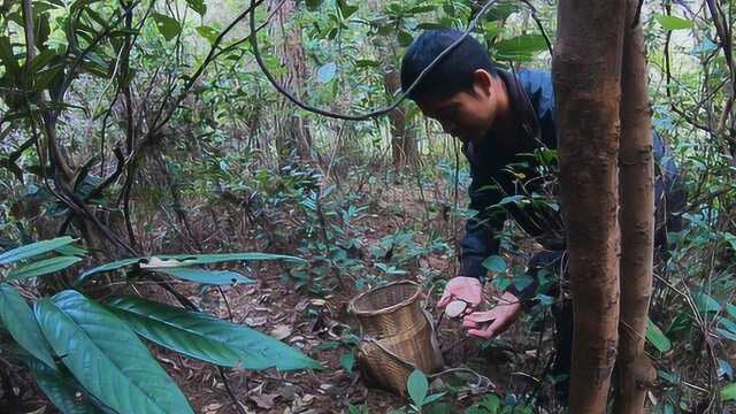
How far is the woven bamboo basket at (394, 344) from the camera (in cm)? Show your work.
Opposite edges: (378, 286), (404, 395)
True size ≈ 30.2 cm
Size in pixels = √((404 - 378)² + (395 - 286)²) = 112 px
Focal length ≈ 640 px
Depth = focal length × true size / size in pixels = 640 × 30.2 / 112 = 172.6 cm
